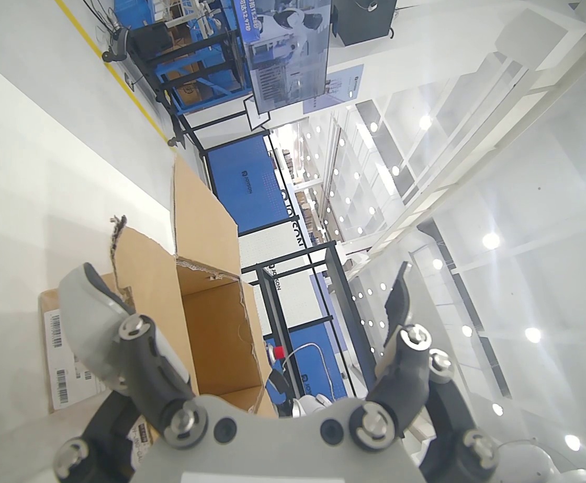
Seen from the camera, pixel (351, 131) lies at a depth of 526.3 cm.
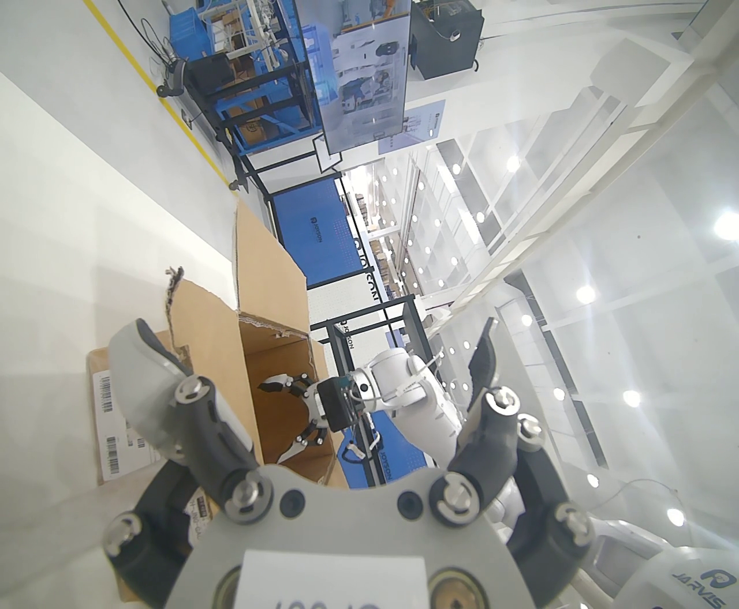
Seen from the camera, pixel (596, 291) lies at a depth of 416.1 cm.
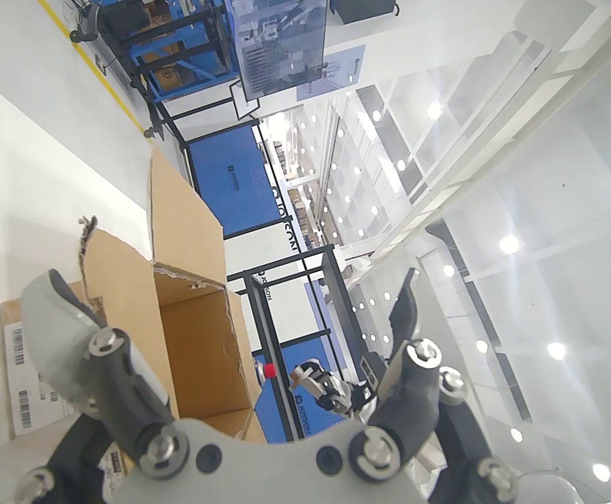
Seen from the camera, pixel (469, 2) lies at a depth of 330.1 cm.
